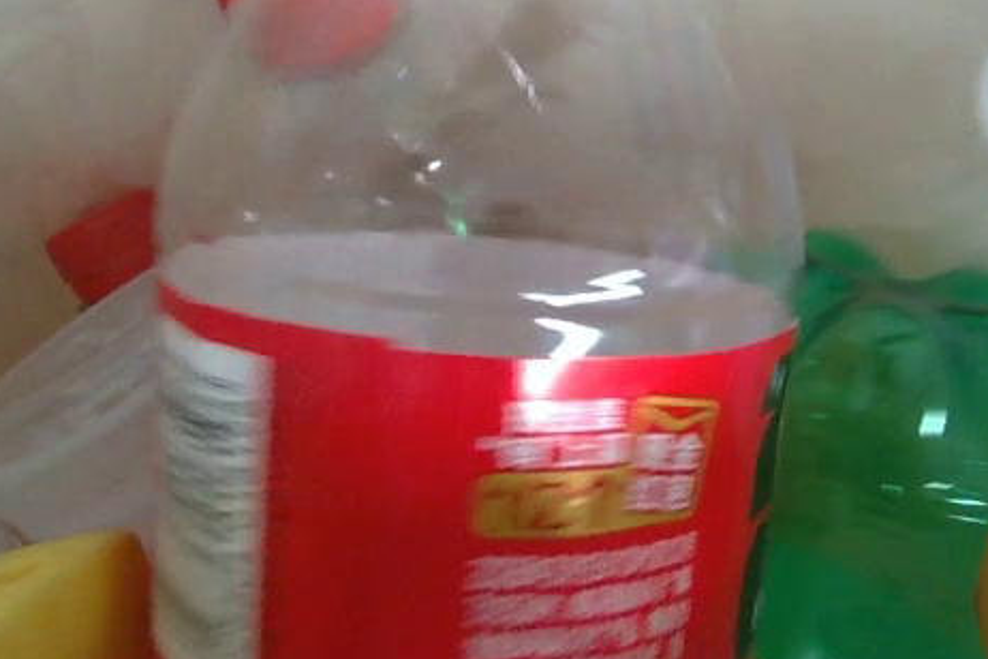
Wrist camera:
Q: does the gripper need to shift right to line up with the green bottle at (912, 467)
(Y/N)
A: Y.
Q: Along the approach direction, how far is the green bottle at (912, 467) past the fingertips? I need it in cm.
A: 2.2 centimeters.
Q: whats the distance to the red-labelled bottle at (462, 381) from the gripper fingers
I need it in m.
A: 0.036 meters.
